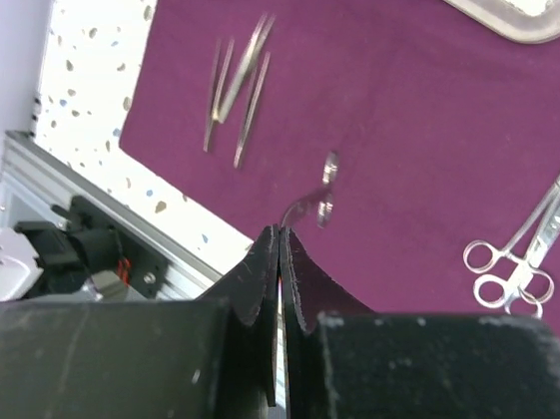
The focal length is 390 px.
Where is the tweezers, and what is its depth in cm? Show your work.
Position in the image: (259, 37)
Endpoints: (218, 122), (269, 16)
Apparent size = sqrt((269 - 218)^2 + (122 - 16)^2) = 118 px
True size: about 12.9 cm
Distance = focal length * true size / apparent size = 390 * 12.9 / 118 = 42.6 cm
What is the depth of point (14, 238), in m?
0.421
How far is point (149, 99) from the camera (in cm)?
50.5
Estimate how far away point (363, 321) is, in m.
0.033
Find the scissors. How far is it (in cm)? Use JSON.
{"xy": [558, 204], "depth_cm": 31.3}
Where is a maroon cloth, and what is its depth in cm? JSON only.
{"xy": [453, 122], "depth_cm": 34.1}
